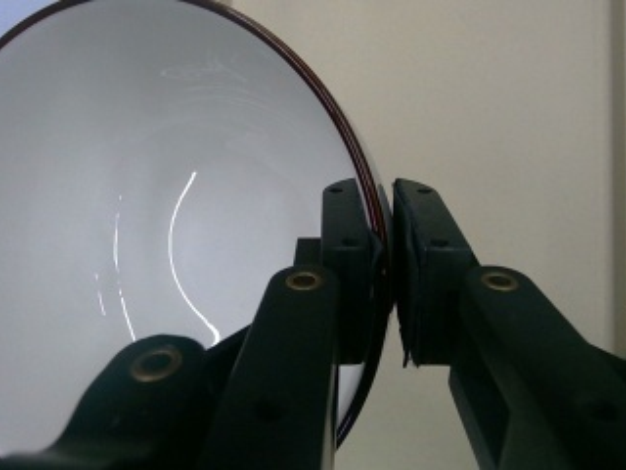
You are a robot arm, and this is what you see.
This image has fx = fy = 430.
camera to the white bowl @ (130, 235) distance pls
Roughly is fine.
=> Roughly 18 cm
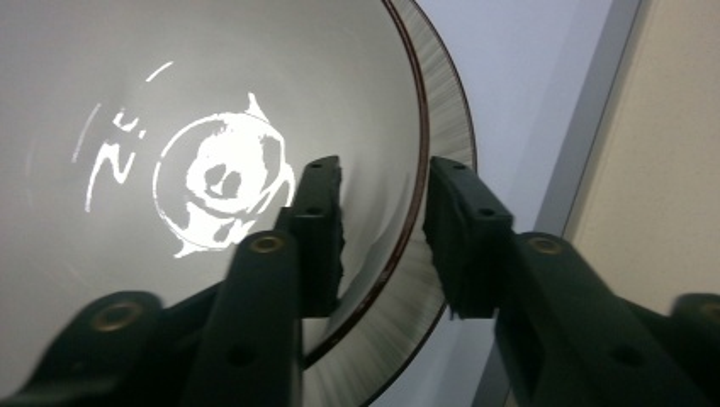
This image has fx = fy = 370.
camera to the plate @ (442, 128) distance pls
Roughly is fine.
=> Roughly 12 cm
